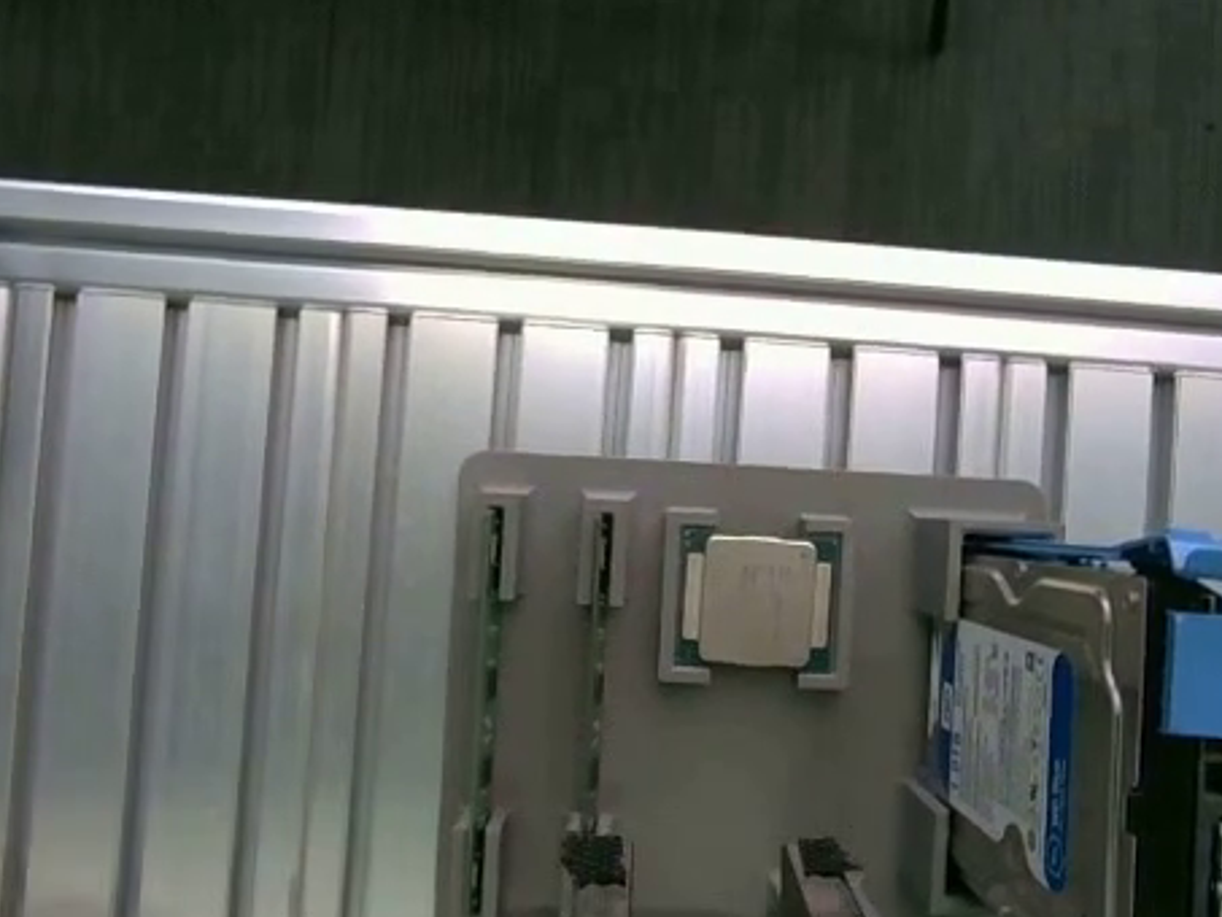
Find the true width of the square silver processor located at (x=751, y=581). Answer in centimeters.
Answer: 4.3 cm
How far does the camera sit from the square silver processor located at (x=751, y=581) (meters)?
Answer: 0.360 m
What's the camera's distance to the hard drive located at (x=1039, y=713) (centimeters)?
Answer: 27.6 cm
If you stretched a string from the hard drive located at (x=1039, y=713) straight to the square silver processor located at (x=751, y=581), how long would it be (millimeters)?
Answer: 111 mm
